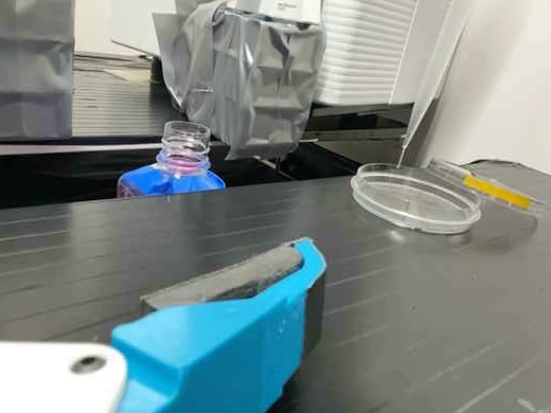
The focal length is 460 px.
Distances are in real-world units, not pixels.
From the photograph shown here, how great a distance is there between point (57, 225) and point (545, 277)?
0.28 meters

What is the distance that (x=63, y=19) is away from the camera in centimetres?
32.8

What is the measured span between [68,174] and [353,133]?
1.291 feet

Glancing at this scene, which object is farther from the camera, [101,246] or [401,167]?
[401,167]

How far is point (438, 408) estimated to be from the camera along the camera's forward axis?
0.17m

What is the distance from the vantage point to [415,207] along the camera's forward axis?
14.54 inches

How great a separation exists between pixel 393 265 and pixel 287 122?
0.25 m

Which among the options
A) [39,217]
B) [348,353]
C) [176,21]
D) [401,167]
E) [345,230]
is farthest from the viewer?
[176,21]

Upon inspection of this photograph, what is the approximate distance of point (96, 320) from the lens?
175 millimetres

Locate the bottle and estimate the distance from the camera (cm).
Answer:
(173, 166), 33.7 cm

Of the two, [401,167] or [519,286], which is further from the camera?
[401,167]

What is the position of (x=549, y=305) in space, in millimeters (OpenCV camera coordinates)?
(146, 53, 257)

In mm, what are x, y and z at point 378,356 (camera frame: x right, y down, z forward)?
(41, 59, 187)

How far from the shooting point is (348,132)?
0.65 metres

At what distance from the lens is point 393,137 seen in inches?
28.38

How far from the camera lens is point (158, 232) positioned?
0.822 feet

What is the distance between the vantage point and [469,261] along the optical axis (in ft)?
0.97

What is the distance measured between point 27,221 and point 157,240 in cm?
6.6
